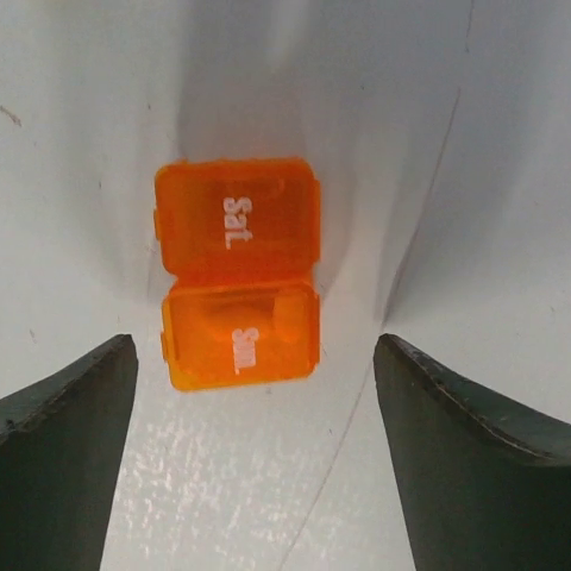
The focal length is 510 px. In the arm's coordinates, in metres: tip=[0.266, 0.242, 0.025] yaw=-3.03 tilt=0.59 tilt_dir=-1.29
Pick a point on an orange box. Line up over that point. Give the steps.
Orange box: pixel (237, 207)
Going straight down, the gripper lands at: (255, 346)
Error right in the image: about -0.003 m
Error up in the image: about 0.043 m
Image right, in the arm's axes = (cos(yaw), sin(yaw)) = (cos(-3.03), sin(-3.03)) = (-0.994, -0.111)
Image up, in the arm's axes = (-sin(yaw), cos(yaw)) = (0.111, -0.994)
Move = error right * image right + error up * image up = -0.003 * (-0.994, -0.111) + 0.043 * (0.111, -0.994) = (0.008, -0.042) m
New position = tip + move = (0.266, 0.242) + (0.008, -0.042) = (0.274, 0.200) m
Distance to move = sqrt(0.008^2 + (-0.042)^2) = 0.043 m
Lined up already (within 0.02 m)? 0.043 >= 0.02, so no
